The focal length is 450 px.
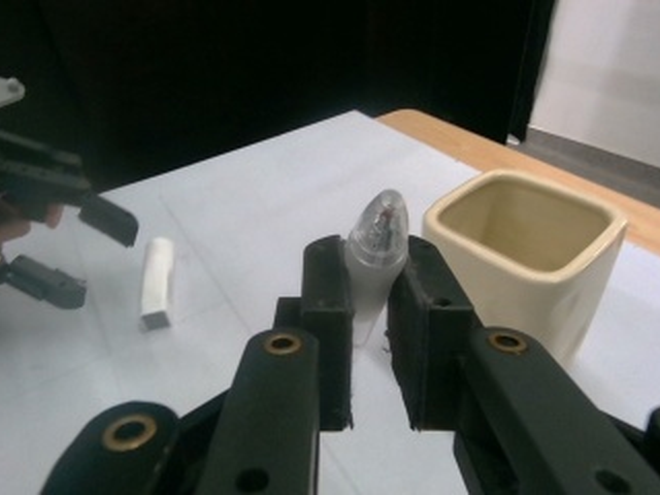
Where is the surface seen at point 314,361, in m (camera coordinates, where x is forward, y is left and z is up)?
(0.067, 0.002, -0.017)

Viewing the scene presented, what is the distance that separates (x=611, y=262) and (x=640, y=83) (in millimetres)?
1553

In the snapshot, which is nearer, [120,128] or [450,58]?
[120,128]

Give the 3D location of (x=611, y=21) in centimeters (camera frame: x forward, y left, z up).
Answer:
(140.2, -88.5, 71.1)

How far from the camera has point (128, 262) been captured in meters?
0.400

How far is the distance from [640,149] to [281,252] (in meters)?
1.583

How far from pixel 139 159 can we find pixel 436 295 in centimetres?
125.0

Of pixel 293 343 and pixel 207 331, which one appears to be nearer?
pixel 293 343

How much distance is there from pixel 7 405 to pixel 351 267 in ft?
1.015

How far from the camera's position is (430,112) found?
149.1cm

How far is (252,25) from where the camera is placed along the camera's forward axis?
1.173 m

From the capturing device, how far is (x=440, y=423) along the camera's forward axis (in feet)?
0.262

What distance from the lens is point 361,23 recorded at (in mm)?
1341

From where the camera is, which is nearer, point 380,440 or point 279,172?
point 380,440

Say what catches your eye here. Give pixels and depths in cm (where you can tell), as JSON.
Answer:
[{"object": "bar", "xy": [157, 281], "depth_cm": 34.8}, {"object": "small clear cap", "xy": [380, 236]}, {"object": "cream square cup", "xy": [522, 256]}]

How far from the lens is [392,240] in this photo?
89 millimetres

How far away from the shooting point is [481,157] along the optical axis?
54.0cm

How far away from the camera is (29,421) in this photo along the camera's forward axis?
0.281 m
